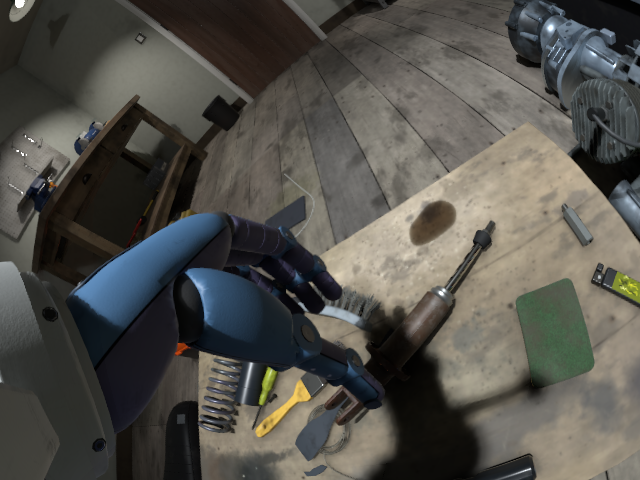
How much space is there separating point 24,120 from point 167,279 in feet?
9.735

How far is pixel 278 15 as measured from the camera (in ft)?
5.826

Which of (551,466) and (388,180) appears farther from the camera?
(388,180)

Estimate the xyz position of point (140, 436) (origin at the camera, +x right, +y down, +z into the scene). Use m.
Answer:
(-0.995, 1.089, 1.122)

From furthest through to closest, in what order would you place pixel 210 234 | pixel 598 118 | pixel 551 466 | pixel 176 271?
pixel 598 118 → pixel 551 466 → pixel 210 234 → pixel 176 271

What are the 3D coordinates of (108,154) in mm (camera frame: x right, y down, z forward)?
(-1383, -559, 1481)

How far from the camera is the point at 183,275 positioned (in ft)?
0.283

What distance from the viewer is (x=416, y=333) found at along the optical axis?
0.285 meters

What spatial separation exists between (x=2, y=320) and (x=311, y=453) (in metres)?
0.403

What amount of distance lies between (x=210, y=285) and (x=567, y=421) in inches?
12.79

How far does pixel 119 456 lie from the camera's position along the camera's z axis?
3.423 ft

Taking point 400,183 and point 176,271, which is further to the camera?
point 400,183

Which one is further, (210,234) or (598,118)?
(598,118)

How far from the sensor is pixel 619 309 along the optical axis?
0.564 feet

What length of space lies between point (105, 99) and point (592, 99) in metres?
3.238

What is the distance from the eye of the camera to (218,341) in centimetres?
8.4

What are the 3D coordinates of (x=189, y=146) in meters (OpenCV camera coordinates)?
(-1.148, -0.822, 2.276)

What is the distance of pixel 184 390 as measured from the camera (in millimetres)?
1017

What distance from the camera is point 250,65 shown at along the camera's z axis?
206.4 cm

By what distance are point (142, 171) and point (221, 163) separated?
3.644 ft

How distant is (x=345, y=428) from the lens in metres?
0.315

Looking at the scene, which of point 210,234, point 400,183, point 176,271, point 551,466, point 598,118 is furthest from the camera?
point 400,183

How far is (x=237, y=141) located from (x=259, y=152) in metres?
0.533
